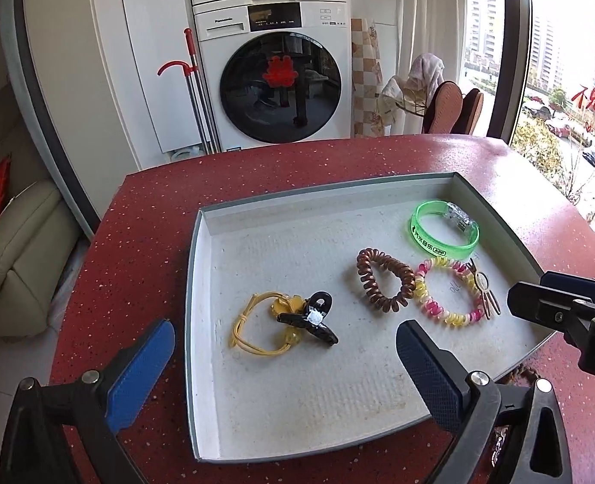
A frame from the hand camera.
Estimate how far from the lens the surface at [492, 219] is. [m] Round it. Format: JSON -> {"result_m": 0.22}
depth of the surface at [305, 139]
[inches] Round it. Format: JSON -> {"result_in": 45}
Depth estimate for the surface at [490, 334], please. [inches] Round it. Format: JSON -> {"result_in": 6}
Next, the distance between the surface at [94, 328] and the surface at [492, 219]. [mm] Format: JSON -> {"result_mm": 412}
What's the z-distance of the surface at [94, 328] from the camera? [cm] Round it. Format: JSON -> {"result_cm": 19}
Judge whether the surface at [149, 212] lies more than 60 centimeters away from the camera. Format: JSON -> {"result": false}
